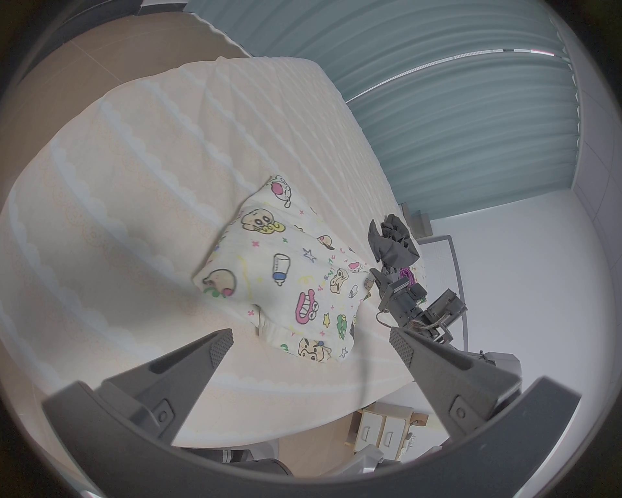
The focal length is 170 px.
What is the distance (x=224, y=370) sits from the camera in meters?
0.147

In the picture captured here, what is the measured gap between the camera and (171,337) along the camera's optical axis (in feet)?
0.389

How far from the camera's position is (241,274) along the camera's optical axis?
16.1 cm

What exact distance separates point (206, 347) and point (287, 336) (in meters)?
0.149

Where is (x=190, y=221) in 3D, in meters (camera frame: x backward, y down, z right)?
(-0.159, -0.030, -0.131)

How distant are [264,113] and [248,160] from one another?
5.63 inches

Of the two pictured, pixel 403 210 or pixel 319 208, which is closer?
pixel 319 208

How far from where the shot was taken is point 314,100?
0.483m

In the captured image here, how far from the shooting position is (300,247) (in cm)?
22.7

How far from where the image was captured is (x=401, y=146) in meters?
1.229

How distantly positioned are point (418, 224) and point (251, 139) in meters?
2.161

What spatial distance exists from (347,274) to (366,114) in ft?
4.671

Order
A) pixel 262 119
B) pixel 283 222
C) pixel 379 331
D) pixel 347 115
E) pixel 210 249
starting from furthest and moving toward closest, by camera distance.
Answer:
pixel 347 115 > pixel 379 331 > pixel 262 119 > pixel 283 222 > pixel 210 249

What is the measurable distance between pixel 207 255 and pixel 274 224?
87 mm

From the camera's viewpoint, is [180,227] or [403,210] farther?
[403,210]

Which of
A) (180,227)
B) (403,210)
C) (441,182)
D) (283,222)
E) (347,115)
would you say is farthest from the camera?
(403,210)

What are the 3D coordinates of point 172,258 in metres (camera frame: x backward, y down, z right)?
(-0.137, 0.009, -0.136)

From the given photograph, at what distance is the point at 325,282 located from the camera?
252 mm

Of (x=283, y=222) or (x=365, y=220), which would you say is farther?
(x=365, y=220)

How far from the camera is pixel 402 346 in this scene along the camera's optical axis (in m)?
0.079

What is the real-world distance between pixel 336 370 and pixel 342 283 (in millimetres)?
188

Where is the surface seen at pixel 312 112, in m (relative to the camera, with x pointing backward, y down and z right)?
(-0.442, -0.431, 0.006)

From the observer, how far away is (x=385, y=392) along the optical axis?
51.9 cm
